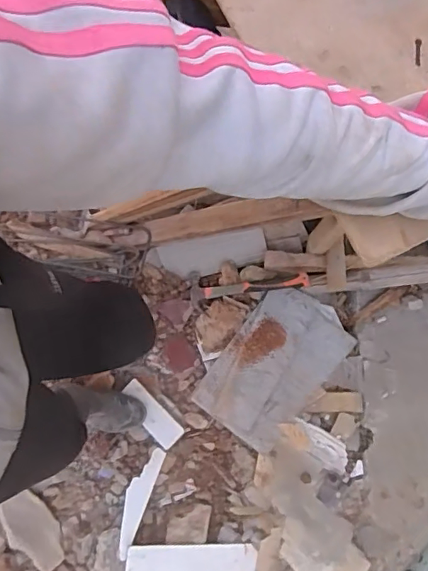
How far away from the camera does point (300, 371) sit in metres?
1.379

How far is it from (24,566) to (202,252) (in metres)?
0.914

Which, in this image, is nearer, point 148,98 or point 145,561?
point 148,98

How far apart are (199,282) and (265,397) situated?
0.362 m

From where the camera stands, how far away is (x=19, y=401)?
483mm

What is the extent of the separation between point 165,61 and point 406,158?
18.3cm

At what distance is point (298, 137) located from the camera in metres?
0.299

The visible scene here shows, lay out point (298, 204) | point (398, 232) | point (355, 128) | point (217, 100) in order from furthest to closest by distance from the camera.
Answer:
point (298, 204) > point (398, 232) > point (355, 128) > point (217, 100)

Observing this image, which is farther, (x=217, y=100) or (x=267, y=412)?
(x=267, y=412)

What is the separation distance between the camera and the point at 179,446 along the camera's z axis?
1.417 m

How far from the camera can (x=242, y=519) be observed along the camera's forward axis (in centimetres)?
137.3

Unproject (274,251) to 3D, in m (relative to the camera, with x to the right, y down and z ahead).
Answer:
(0.173, -0.096, 1.359)

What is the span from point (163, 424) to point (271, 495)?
0.343 metres

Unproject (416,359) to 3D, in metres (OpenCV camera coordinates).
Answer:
(0.569, 0.201, 1.359)

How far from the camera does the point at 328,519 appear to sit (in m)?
1.324

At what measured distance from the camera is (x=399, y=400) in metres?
1.356

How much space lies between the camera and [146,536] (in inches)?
53.63

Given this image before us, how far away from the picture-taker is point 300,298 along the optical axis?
1382 mm

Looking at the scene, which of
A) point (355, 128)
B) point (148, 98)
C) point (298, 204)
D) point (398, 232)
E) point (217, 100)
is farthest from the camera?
point (298, 204)

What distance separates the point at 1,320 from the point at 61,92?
0.305 meters

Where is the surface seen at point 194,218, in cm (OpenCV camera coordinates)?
(-3.9, -16.6, 122.9)

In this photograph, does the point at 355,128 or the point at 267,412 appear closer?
the point at 355,128

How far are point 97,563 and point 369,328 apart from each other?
0.934 m
